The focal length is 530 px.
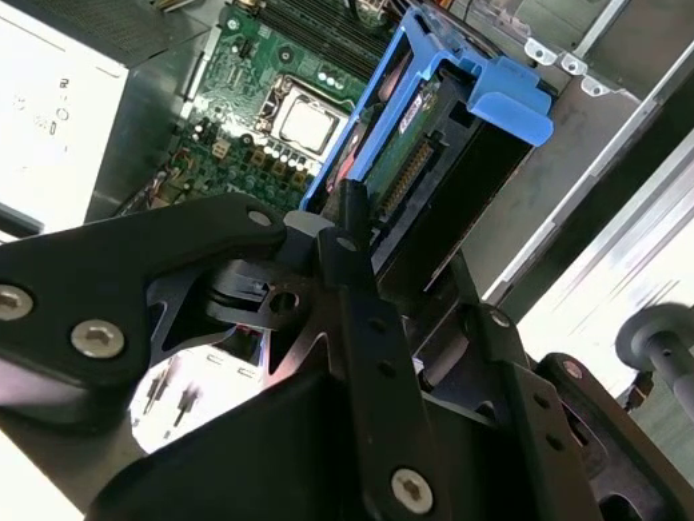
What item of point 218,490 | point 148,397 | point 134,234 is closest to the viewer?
point 218,490

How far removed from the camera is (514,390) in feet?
0.309

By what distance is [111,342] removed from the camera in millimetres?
69

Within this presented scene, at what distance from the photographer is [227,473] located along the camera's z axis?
64 mm

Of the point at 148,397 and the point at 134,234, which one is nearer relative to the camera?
the point at 134,234

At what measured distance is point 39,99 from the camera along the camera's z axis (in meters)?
0.282

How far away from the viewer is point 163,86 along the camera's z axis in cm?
35.2

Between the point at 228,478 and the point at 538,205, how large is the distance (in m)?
0.333

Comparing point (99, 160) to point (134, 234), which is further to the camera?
point (99, 160)

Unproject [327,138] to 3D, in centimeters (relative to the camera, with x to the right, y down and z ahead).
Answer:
(-1.5, -9.7, 42.1)

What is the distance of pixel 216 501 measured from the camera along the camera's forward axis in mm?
60

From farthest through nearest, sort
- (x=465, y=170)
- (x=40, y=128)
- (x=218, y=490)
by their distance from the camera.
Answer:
1. (x=40, y=128)
2. (x=465, y=170)
3. (x=218, y=490)

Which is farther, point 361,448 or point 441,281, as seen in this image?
point 441,281

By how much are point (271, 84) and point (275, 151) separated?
5.3 cm

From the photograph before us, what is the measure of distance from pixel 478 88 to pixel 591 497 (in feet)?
0.281

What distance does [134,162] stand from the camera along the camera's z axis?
370 millimetres

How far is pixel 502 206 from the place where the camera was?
0.407 m

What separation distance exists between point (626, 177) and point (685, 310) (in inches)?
12.47

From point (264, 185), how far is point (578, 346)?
14.02 inches

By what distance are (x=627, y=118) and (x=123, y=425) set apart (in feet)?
0.900

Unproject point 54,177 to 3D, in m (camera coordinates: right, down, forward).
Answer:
(-0.169, -0.048, 0.305)

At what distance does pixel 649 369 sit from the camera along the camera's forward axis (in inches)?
21.24

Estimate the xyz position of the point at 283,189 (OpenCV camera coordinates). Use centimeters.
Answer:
(-5.4, -6.1, 45.2)
